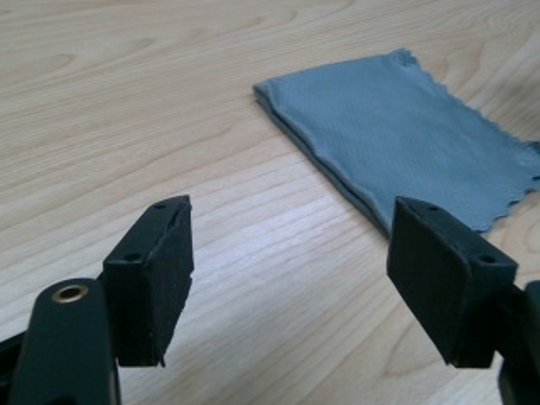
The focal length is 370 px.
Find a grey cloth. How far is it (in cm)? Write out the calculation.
Pixel: (392, 137)
Opposite edges: (293, 74), (507, 213)
Size in pixels = √((507 - 293)² + (213 - 74)²) = 255 px
Real size ≈ 13.5 cm
Distance from the camera = focal length × real size / size in pixels = 370 × 13.5 / 255 = 19.6 cm
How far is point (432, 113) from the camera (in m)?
0.221
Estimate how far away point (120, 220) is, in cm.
14.6
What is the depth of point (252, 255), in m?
0.145
